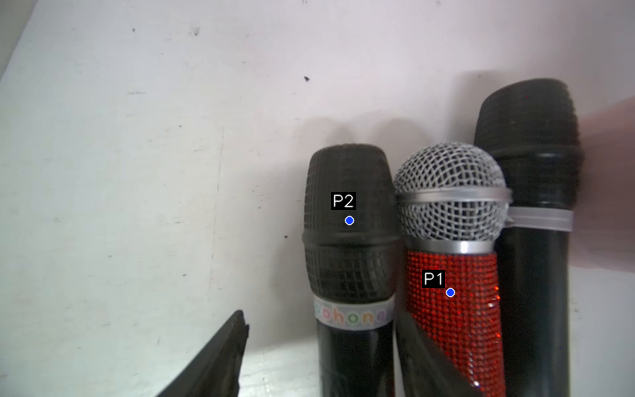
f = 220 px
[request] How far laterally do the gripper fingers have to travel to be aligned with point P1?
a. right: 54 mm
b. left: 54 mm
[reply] a.
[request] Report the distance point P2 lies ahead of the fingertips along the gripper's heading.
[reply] 16 mm.
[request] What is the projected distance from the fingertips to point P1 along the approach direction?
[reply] 5 mm.
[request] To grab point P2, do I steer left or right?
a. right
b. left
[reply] a.
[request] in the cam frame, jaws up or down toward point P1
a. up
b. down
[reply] a.
